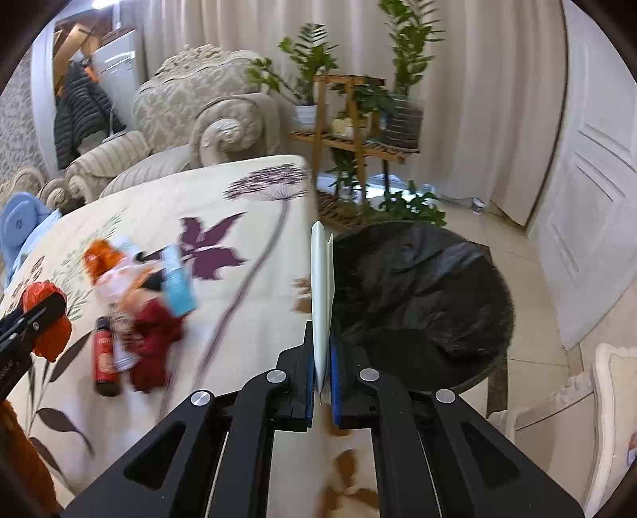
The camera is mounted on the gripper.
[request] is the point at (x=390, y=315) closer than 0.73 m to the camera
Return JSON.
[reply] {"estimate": true}
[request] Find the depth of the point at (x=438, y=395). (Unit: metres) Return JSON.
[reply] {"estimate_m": 0.064}
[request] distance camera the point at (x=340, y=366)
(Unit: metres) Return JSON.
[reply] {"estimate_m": 0.084}
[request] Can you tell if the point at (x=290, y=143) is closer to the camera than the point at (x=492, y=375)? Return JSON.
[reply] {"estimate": false}
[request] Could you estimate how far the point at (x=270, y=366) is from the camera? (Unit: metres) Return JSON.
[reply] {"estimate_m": 0.140}
